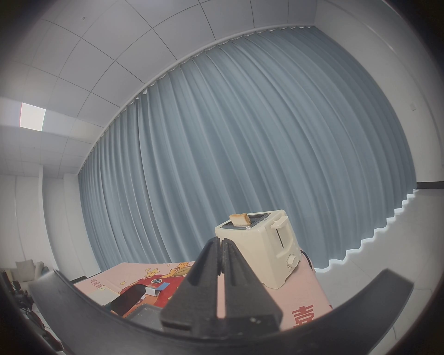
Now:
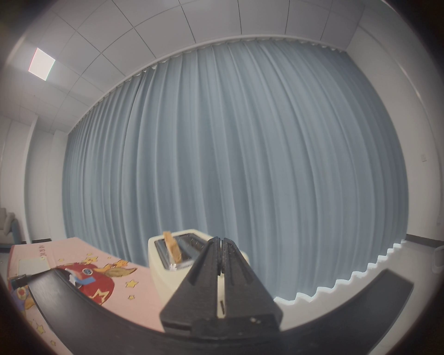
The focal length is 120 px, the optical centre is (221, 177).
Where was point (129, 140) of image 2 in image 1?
[146, 163]
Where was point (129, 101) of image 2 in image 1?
[132, 128]
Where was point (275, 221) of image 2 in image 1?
[293, 198]
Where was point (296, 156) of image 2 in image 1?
[297, 139]
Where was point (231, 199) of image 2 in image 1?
[253, 189]
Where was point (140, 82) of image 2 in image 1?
[137, 109]
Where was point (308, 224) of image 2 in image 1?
[322, 194]
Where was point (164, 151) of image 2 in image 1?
[182, 165]
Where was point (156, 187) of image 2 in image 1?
[185, 197]
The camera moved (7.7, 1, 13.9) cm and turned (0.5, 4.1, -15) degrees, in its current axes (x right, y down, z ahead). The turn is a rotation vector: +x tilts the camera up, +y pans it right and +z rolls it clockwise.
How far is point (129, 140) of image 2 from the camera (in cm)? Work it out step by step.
Match in image 1: (146, 163)
Lens distortion: too large to triangulate
Depth: about 100.5 cm
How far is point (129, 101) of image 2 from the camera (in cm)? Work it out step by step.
Match in image 1: (132, 128)
Lens distortion: too large to triangulate
Depth: about 113.8 cm
